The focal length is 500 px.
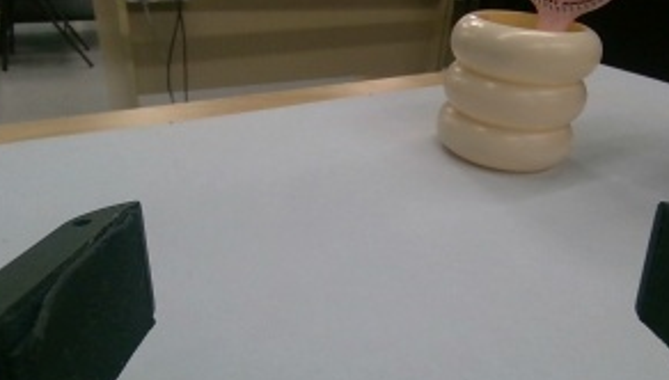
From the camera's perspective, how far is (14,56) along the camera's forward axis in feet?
10.267

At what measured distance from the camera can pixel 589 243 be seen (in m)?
0.285

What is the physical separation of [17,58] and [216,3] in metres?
2.269

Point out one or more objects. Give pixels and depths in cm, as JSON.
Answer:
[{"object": "cream ringed cup", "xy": [521, 92], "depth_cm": 33.3}]

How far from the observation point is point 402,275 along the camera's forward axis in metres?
0.248

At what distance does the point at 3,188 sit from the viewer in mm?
296

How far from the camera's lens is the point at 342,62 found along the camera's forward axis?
1827mm

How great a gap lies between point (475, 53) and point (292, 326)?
0.745ft

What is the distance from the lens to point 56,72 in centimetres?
289.4

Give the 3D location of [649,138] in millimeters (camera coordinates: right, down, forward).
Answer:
(286, -47, 446)

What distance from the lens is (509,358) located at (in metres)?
0.202

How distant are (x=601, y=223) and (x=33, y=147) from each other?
1.258ft

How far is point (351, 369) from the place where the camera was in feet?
0.630

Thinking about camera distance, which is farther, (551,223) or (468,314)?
(551,223)

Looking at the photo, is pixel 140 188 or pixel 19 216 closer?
pixel 19 216

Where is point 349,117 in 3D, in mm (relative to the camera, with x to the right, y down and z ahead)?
(13, -64, 444)

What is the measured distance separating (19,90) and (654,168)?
115.29 inches

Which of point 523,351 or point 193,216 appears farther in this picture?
point 193,216
